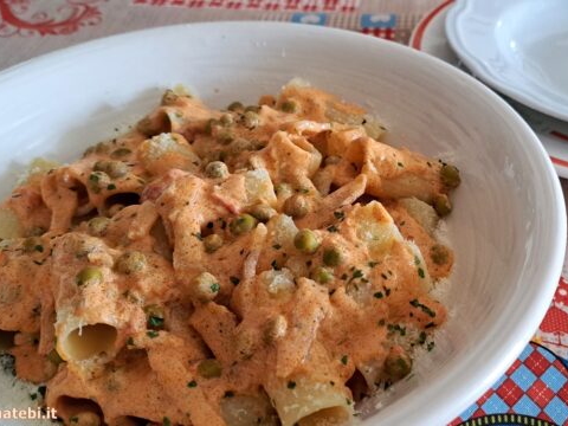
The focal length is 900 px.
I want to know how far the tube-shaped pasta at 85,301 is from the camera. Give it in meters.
Estimated at 0.278 meters.
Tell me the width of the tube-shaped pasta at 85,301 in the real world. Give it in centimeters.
Roughly 2.0 centimeters.
